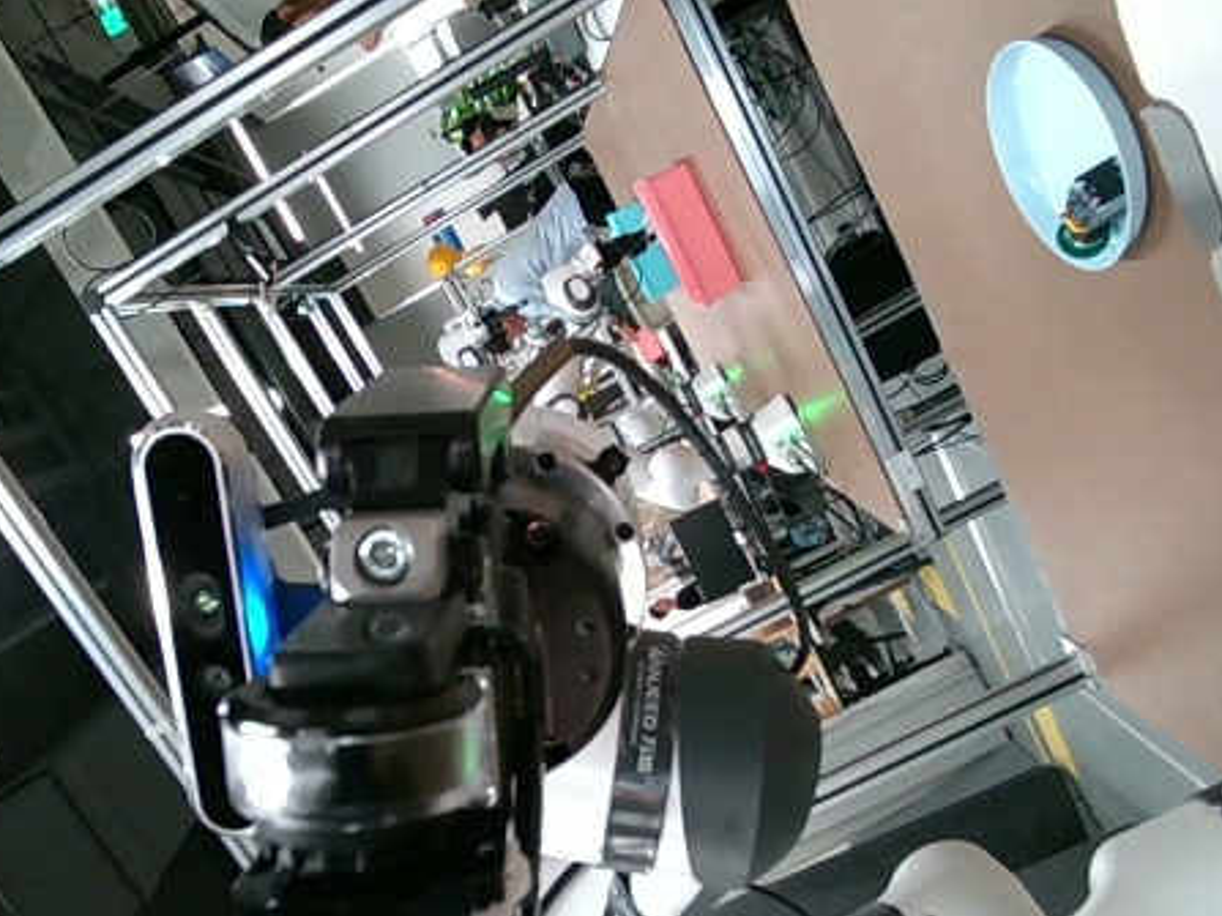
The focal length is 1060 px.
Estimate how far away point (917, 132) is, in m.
1.079
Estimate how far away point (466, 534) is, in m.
0.212
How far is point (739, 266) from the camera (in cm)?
243.5
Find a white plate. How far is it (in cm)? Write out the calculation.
Location: (1059, 116)
Opposite edges: (1015, 42), (1121, 255)
Size in pixels = √((1121 − 1015)² + (255 − 42)²) = 238 px
Real size ≈ 17.6 cm
Distance = focal length × real size ÷ size in pixels = 1060 × 17.6 ÷ 238 = 78.4 cm
